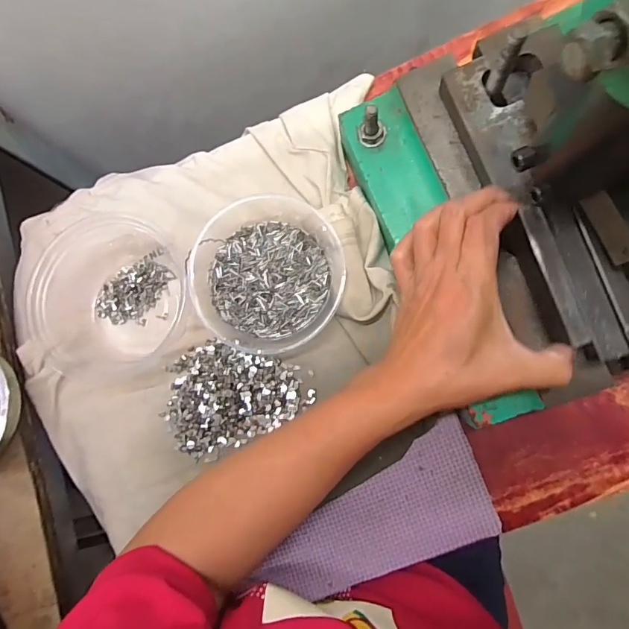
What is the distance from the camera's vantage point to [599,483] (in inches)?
13.22

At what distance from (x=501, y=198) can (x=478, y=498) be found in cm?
22.9

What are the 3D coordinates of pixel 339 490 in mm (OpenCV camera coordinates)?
(20, 142, 350)

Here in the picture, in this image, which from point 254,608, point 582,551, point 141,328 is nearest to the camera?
point 254,608

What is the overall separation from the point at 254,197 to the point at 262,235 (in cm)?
4.0

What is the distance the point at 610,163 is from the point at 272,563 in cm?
36.2

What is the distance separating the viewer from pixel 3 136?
458 millimetres

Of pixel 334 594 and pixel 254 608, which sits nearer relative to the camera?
pixel 254 608

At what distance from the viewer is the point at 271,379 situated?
1.185 ft

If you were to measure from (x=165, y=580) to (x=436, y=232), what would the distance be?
0.829 ft

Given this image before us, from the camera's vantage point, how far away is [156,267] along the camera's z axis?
0.398m

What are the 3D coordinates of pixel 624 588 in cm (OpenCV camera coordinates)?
(69.0, 61.0, 96.4)

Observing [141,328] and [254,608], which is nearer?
[254,608]

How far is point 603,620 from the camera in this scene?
3.143ft

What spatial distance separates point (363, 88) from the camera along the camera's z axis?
0.386 meters

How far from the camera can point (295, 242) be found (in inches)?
13.95

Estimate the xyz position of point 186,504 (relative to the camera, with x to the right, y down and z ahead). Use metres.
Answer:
(-0.085, 0.126, 0.286)

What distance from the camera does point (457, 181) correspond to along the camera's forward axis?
0.305 metres

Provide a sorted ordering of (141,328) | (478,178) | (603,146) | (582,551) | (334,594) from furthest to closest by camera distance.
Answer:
(582,551)
(141,328)
(334,594)
(478,178)
(603,146)

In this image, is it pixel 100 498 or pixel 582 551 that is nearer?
pixel 100 498

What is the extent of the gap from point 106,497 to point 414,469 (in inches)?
10.46

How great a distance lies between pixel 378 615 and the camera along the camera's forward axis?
0.314 metres

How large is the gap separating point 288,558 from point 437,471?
0.141 metres
